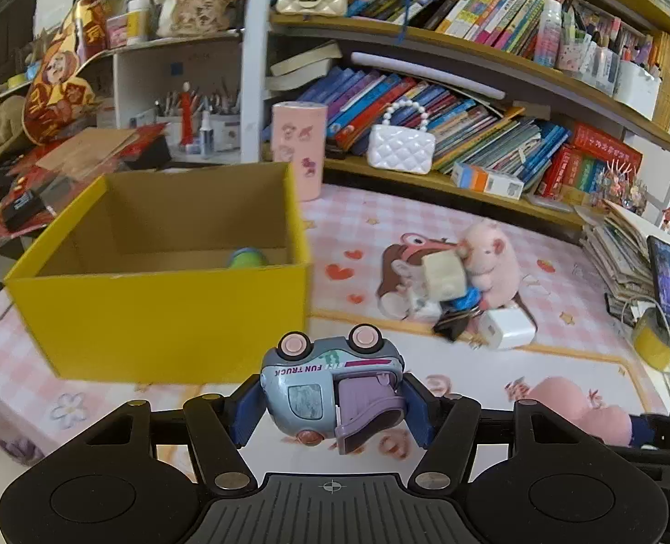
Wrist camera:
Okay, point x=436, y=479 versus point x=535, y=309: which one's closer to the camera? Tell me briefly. Point x=436, y=479.
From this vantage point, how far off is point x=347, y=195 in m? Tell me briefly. Maybe 0.615 meters.
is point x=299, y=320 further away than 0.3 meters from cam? No
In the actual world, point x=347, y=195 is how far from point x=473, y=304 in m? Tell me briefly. About 0.335 meters apart.
